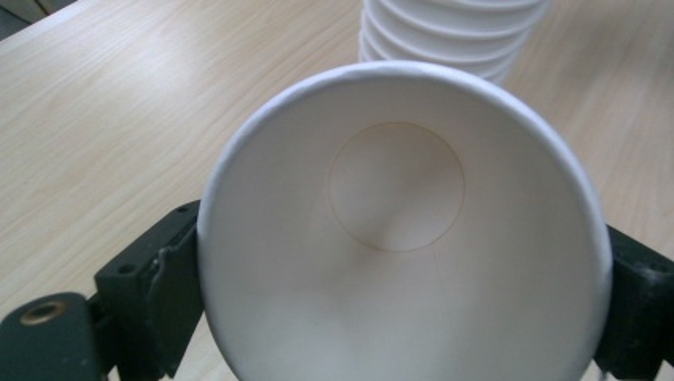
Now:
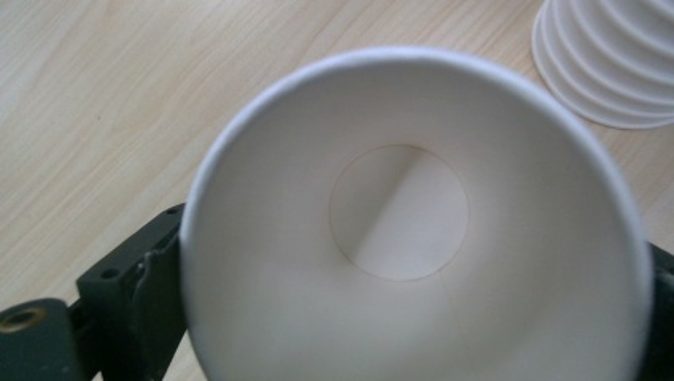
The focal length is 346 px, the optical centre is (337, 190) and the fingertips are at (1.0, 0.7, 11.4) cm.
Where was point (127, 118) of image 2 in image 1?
[53, 182]
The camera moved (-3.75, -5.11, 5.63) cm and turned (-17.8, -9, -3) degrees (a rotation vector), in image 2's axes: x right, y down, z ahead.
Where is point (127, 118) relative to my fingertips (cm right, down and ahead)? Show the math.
In image 1: (53, 182)
Lens distortion: small
Without the rotation = (53, 182) rotated by (17.8, 9, 3) degrees = (124, 64)
Parallax in y = 64 - 118 = -54 px
Pixels from centre = 64 - 190 = -126 px
Depth = (focal length × move down - pixels from centre × move ahead) / parallax = (346 × (-5.11) - (-126) × 5.63) / (-54) = (-1768.06 - (-709.38)) / (-54) = -1058.68 / (-54) = 19.6 cm
Right of the camera ≈ -12.0 cm
Down from the camera ≈ -4.2 cm
From the fingertips = (right, down, depth) - fingertips = (-12.0, -4.2, 19.6) - (1.0, 0.7, 11.4) = (-13.0, -4.9, 8.2) cm
Would closing now pinch that exact spot? no
